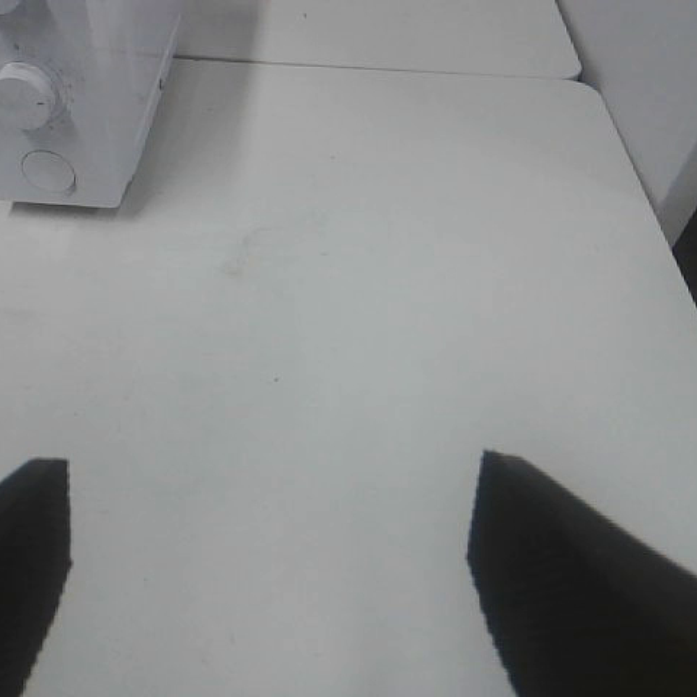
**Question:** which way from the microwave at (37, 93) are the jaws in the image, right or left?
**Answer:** right

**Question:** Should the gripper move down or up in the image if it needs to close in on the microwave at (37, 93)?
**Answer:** up

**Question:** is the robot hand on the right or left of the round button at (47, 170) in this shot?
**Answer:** right

